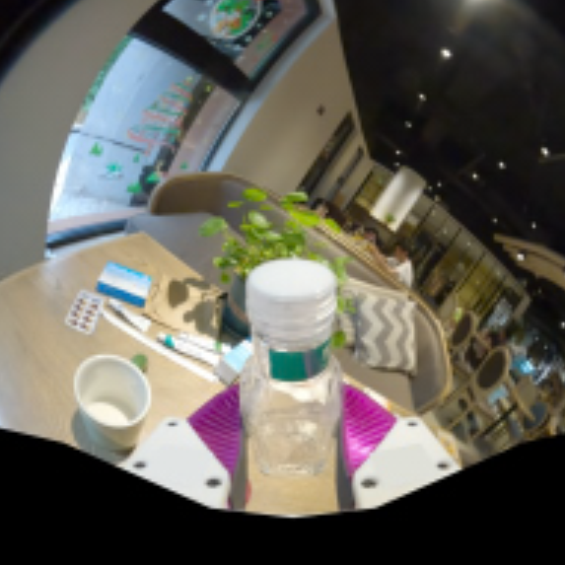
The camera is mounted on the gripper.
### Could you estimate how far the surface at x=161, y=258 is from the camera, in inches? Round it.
23 in

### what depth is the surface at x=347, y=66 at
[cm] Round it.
196 cm

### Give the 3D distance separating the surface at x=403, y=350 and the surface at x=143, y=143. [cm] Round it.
173 cm

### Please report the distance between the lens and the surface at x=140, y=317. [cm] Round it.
41 cm

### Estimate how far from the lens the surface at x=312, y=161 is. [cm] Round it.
327 cm

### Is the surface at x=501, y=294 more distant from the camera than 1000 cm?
no

